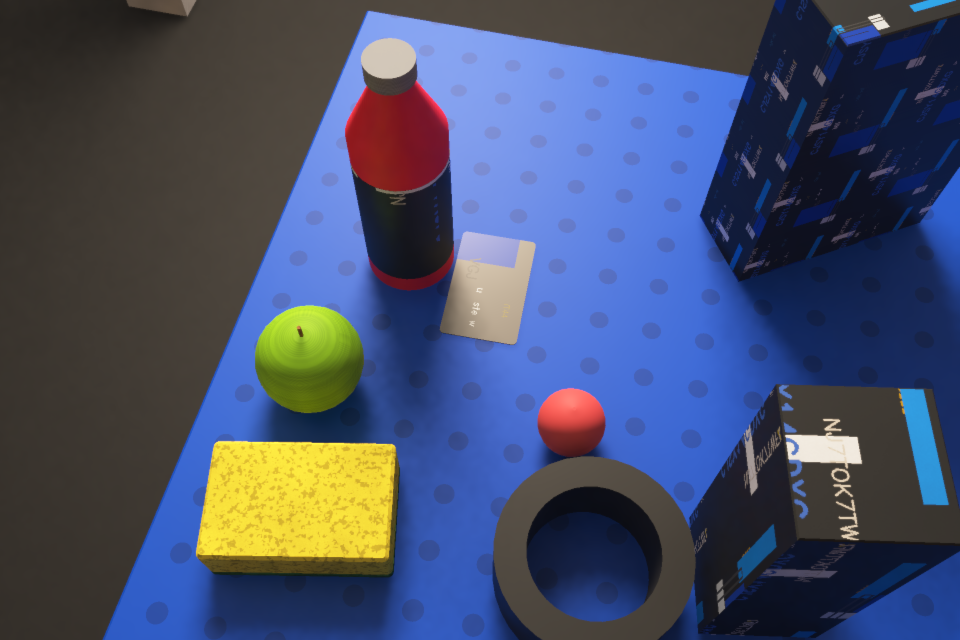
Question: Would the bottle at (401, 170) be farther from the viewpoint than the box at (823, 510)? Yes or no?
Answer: Yes.

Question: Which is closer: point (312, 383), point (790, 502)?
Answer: point (790, 502)

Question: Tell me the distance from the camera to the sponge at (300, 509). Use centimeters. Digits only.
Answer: 53.9

